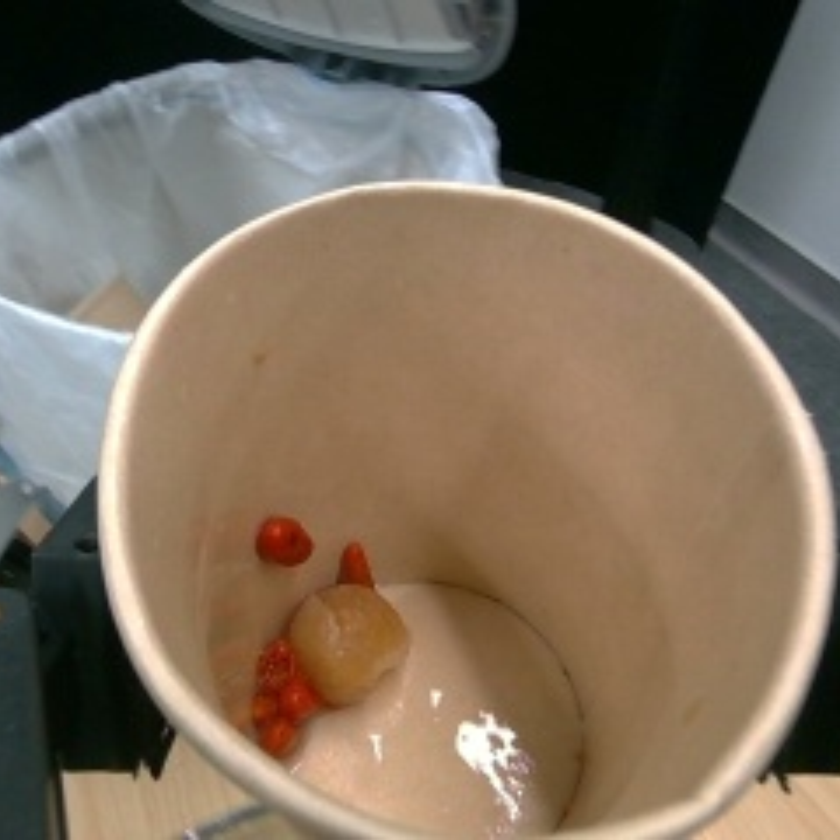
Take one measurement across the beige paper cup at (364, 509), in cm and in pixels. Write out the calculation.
Physical size ≈ 6.5 cm
Endpoints: (103, 509), (831, 509)
Apparent size = 831 − 103 = 728 px
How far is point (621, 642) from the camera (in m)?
0.112
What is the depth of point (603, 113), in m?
1.565
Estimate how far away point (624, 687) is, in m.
0.107
